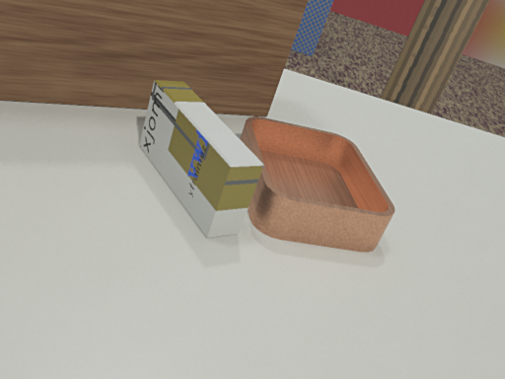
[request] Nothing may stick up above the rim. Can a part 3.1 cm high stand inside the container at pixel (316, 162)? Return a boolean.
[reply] False
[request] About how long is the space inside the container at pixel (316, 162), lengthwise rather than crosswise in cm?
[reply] 6.5
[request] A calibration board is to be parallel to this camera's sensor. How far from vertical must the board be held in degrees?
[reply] 30
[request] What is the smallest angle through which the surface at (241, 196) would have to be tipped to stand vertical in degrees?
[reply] 0
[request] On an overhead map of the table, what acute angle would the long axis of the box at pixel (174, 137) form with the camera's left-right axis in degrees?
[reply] 58
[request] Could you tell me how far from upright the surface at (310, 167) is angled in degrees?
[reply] 90
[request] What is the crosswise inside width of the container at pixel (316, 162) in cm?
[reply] 5.2
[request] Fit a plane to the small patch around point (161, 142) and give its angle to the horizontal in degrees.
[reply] 90
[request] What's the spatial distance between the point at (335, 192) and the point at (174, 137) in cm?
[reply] 8.4
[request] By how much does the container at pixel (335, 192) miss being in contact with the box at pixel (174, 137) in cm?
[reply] 1.0
